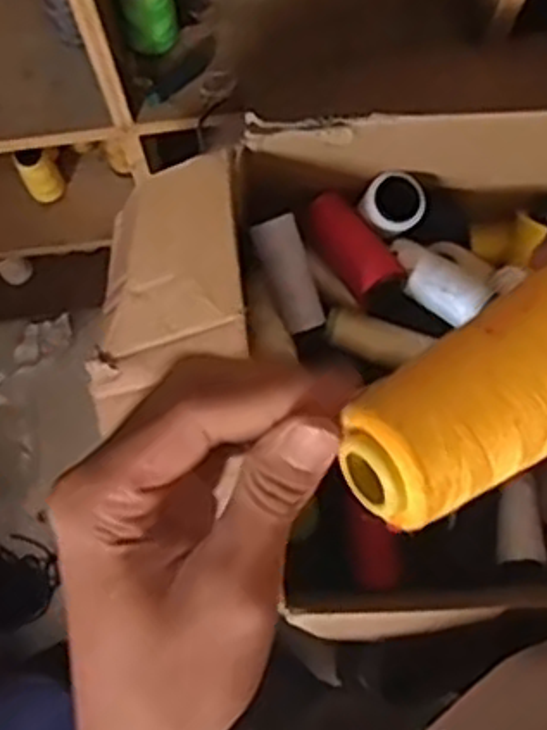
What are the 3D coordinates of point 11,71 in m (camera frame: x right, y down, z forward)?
(-0.240, -0.269, 0.886)

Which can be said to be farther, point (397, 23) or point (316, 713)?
point (397, 23)

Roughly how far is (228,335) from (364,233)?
0.193 meters

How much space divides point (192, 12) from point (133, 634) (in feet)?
2.398

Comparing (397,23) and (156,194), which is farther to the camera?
(397,23)

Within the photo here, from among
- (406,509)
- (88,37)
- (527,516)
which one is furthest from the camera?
(527,516)

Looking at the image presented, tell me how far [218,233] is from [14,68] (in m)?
0.304

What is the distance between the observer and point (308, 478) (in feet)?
0.925

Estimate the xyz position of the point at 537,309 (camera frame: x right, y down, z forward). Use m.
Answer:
(0.076, -0.016, 0.279)

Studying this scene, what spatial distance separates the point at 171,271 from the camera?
2.452 feet

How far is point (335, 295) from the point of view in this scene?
86.0cm

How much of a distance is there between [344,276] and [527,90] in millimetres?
238

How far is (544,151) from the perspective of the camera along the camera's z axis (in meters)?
0.898

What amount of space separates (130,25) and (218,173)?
205mm

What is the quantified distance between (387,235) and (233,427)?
1.948ft

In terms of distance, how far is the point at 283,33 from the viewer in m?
0.869

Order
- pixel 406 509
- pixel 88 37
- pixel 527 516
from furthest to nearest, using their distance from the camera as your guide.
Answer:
pixel 527 516 → pixel 88 37 → pixel 406 509

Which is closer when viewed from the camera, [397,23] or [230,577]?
[230,577]

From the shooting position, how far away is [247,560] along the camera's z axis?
0.922 ft

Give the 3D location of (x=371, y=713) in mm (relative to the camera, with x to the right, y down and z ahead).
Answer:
(72, 257, 717)

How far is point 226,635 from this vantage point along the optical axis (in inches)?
11.06

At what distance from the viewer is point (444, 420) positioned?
0.844ft

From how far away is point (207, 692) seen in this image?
0.282 meters
